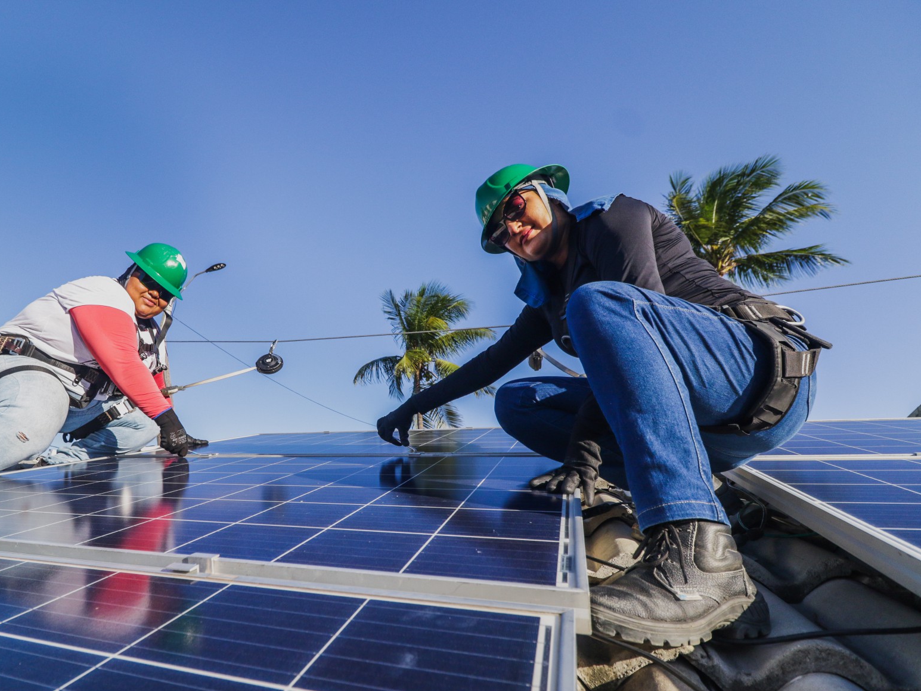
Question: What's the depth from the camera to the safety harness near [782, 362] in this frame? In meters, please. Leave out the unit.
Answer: 1.17

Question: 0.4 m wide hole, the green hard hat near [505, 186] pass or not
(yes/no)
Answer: Yes.

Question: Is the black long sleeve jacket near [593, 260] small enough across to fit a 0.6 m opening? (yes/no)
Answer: Yes.

